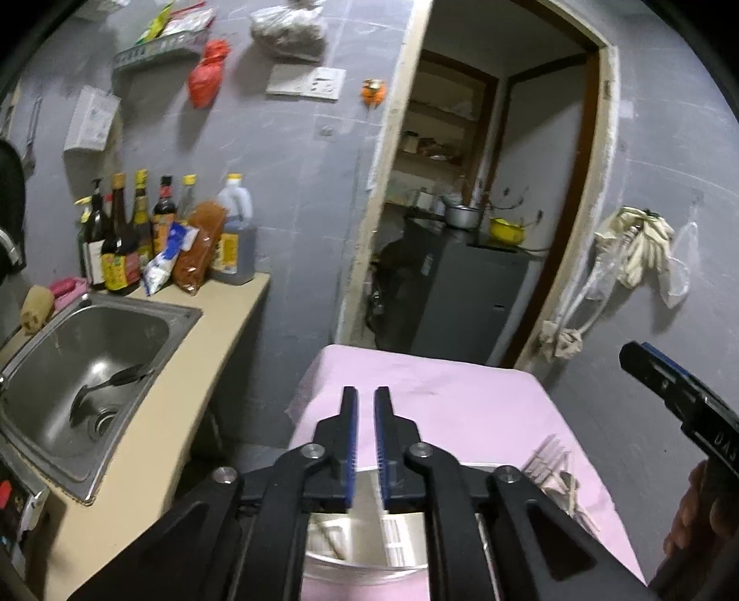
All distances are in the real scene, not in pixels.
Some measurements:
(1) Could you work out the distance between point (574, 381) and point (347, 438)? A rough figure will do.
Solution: 109 cm
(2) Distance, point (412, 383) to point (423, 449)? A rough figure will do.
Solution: 38 cm
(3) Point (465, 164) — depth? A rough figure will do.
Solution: 174 cm
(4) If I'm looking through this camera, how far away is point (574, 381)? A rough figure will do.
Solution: 83 cm
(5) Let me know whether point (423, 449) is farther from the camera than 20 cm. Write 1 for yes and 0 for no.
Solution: 0
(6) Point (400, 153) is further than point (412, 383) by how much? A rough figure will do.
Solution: 127 cm
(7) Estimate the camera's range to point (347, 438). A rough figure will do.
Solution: 9 cm
